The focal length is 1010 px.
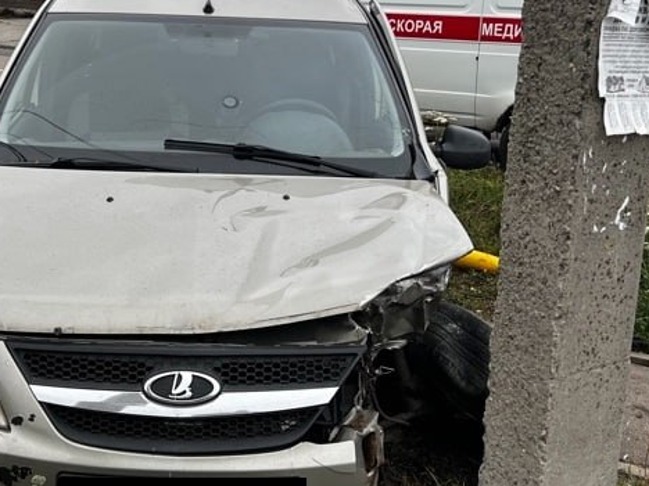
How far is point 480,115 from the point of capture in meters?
9.75

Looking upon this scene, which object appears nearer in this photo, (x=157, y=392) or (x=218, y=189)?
(x=157, y=392)

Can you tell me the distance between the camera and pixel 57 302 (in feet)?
8.73

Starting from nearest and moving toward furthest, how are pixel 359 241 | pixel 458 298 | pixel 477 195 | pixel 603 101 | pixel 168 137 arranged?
pixel 603 101 < pixel 359 241 < pixel 168 137 < pixel 458 298 < pixel 477 195

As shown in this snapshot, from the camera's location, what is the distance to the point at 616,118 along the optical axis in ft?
8.28

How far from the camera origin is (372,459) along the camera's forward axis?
2765mm

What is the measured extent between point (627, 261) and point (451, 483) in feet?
3.50

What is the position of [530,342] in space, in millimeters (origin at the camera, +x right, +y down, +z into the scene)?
(523, 253, 2655)

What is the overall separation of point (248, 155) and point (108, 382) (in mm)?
1264

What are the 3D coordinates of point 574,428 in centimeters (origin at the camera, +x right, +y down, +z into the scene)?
(64, 48, 271)

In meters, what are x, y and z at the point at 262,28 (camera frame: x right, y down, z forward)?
(-0.26, -0.89, 4.16)

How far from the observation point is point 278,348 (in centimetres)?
269

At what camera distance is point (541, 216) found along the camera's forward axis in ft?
8.53

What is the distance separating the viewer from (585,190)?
2.53 m

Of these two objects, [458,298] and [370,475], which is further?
[458,298]

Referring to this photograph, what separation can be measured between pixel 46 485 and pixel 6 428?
0.58 feet

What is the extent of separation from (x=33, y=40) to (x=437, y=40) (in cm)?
629

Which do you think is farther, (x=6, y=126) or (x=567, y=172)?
(x=6, y=126)

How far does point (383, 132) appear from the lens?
3924mm

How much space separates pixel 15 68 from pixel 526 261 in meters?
2.28

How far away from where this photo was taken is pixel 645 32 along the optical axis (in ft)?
8.35

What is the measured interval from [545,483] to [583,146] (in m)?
0.88

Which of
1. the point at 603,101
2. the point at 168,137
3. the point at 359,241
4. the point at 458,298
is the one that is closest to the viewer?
the point at 603,101
